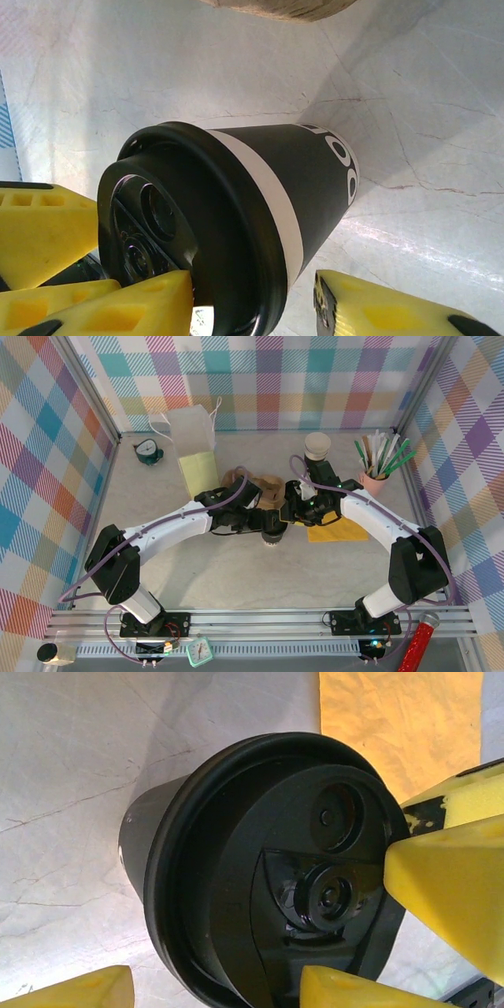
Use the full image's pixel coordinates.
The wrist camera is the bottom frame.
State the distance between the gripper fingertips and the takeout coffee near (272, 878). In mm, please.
32 mm

